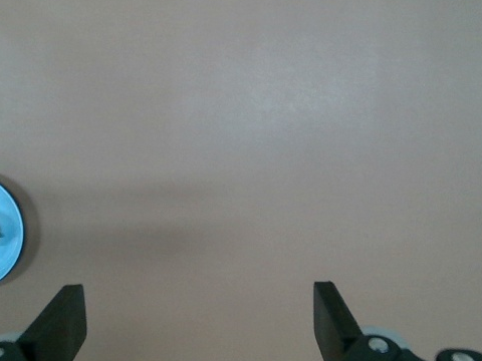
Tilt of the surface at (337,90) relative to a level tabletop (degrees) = 0
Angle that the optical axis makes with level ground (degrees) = 83
